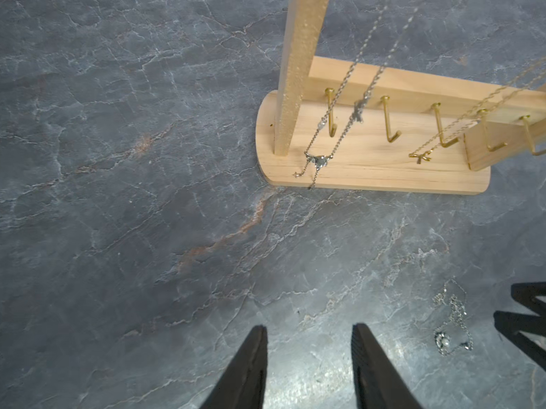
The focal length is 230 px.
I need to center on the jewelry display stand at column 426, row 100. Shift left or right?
right
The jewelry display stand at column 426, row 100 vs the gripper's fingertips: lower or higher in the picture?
higher
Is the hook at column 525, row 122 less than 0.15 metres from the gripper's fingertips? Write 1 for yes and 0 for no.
0
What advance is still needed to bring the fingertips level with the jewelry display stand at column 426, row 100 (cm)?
11.8 centimetres
